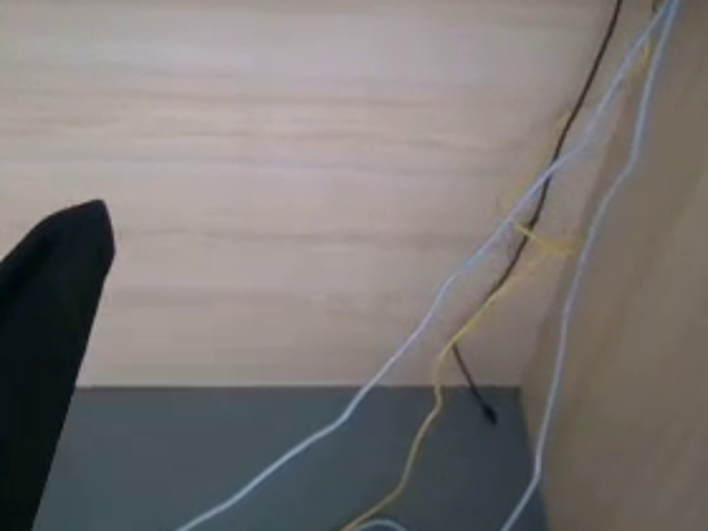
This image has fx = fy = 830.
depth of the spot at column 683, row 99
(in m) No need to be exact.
0.78 m
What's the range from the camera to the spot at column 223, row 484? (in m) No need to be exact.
1.15 m
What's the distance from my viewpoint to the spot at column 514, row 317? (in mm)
1155 mm
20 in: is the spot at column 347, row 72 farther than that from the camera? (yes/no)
yes
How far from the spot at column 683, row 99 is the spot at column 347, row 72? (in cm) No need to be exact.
34 cm
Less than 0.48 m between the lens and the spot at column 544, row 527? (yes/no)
no
